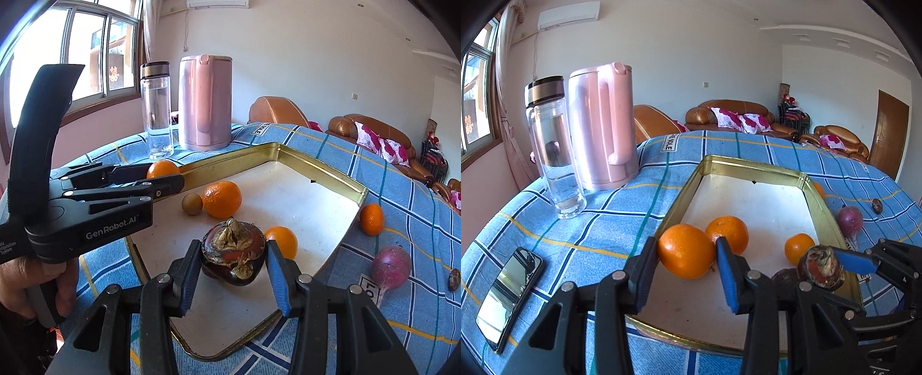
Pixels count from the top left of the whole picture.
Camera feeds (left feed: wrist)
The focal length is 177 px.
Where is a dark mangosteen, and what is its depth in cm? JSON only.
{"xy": [234, 255], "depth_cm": 9.9}
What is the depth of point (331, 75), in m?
1.785
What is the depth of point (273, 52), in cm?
170.0
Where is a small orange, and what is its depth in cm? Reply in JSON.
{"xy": [372, 218], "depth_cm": 18.7}
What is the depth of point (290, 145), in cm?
36.6
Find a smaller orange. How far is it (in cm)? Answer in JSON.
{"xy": [284, 241], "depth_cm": 14.9}
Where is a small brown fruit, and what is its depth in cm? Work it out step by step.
Position in the image: (192, 204)
Opposite edges: (192, 193), (192, 216)
Apparent size = 216 − 193 = 23 px
Actual size ≈ 2.8 cm
Distance = focal length × actual size ÷ apparent size = 177 × 2.8 ÷ 23 = 21.5 cm
